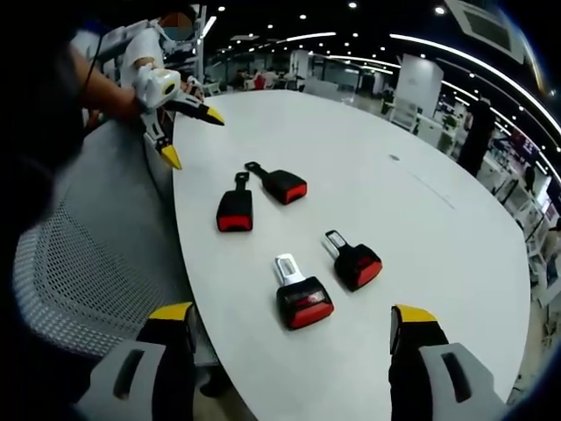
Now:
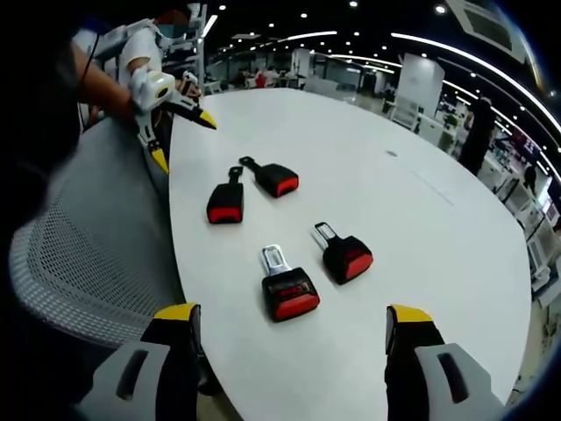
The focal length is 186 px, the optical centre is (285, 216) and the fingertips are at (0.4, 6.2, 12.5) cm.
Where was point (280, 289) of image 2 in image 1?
[296, 299]
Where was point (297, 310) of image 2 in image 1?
[312, 319]
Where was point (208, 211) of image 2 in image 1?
[217, 219]
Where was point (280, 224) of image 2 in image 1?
[289, 231]
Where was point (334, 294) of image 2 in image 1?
[346, 301]
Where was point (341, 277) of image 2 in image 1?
[352, 284]
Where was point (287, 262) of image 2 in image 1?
[301, 271]
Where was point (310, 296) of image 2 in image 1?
[325, 304]
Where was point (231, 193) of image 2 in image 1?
[240, 201]
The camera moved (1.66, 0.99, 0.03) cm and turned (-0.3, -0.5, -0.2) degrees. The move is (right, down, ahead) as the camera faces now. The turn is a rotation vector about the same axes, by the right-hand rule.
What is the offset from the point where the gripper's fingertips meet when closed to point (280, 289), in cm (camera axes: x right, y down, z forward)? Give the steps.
Match in image 1: (296, 299)
Lens distortion: small
Without the rotation = (296, 299) rotated by (0.3, 0.5, 0.2) degrees = (297, 298)
Parallax in x = 297 − 280 = 17 px
Pixels from centre = 297 − 285 = 12 px
Depth = (focal length × move right − pixels from centre × move ahead) / parallax = (186 × 1.66 − 12 × 0.03) / 17 = (308.76 − 0.36) / 17 = 308.4 / 17 = 18.1 cm
Right of the camera ≈ -0.5 cm
Down from the camera ≈ 7.5 cm
Offset = (right, down, depth) − fingertips = (-0.5, 7.5, 18.1) − (0.4, 6.2, 12.5) = (-0.9, 1.3, 5.6) cm
Between the fingers? no
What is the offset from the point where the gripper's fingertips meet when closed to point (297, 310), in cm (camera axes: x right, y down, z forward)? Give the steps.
Match in image 1: (312, 319)
Lens distortion: too large to triangulate
Depth by eye ≈ 16.7 cm
Right of the camera ≈ 1.2 cm
Down from the camera ≈ 9.3 cm
Offset = (right, down, depth) − fingertips = (1.2, 9.3, 16.7) − (0.4, 6.2, 12.5) = (0.8, 3.1, 4.2) cm
Between the fingers? no
